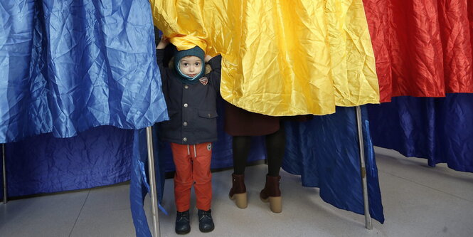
Let's figure out how wide the knit beanie hat at pixel (x=189, y=53) is. [meters] Answer in JSON. -> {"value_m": 0.19}
How long is the young boy at pixel (x=190, y=129), measured along its longest visible side? [meters] Answer in JSON. -> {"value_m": 1.05}
Width of the young boy at pixel (x=190, y=129) please. [meters] Answer in JSON. -> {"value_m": 0.32}
Estimate the red trousers at pixel (x=192, y=175)'s real width, not how big it looks in the image. [meters] Answer in JSON. -> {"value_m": 0.22}
